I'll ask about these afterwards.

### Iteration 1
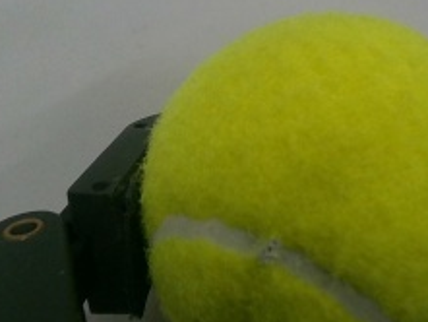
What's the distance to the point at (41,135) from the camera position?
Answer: 4.5 inches
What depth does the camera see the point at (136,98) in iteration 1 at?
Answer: 4.7 inches

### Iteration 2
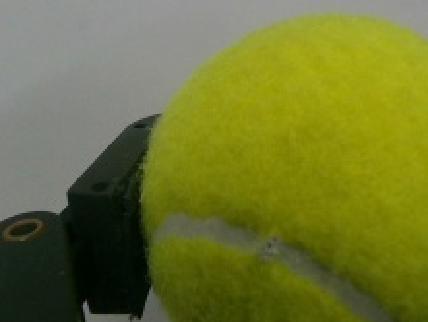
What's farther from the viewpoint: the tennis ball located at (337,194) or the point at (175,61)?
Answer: the point at (175,61)
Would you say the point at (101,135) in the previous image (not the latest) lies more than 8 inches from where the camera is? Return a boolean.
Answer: false
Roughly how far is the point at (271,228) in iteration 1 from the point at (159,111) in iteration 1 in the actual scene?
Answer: 2.9 inches
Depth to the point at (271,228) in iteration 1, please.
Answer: 2.0 inches
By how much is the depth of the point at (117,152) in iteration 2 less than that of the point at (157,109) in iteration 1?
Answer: 1.2 inches
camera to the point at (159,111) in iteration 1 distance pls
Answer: 4.7 inches
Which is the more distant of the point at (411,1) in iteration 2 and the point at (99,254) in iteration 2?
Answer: the point at (411,1) in iteration 2
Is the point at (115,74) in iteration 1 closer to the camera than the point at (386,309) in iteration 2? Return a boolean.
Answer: false
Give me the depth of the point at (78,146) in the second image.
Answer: 6.1 inches
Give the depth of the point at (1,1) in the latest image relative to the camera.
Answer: 6.6 inches
